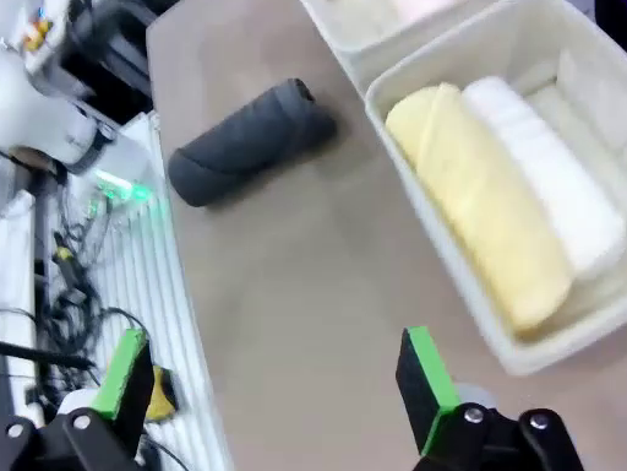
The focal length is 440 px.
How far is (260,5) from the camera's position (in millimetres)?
696

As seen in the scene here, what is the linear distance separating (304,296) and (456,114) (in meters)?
0.255

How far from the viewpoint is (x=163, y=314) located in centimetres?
76.8

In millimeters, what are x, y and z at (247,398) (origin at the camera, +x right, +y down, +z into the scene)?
(-72, 184, 477)

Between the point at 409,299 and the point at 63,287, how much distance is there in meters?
0.796

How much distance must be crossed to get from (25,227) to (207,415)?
80.0 cm

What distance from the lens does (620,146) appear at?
352 millimetres

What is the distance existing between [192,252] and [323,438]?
299 millimetres

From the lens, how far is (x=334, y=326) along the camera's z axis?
46.0cm

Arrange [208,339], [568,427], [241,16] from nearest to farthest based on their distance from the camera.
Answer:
[568,427] < [208,339] < [241,16]

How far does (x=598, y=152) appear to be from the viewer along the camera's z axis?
381 mm

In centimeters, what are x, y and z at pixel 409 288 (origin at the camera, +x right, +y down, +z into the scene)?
(9.7, 5.3, 43.7)

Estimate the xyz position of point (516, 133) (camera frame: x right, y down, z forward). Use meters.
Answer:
(0.178, -0.088, 0.354)

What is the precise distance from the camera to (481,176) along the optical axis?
1.044ft

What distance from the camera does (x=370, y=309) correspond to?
0.449m

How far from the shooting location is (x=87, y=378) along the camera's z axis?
2.618ft

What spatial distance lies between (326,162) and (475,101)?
20.7 centimetres

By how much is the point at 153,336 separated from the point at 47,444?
2.400ft

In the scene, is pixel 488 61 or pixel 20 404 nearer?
pixel 488 61

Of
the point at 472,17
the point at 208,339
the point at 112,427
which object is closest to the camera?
the point at 112,427

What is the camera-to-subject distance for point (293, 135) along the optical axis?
0.505 metres

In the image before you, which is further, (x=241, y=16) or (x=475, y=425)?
(x=241, y=16)
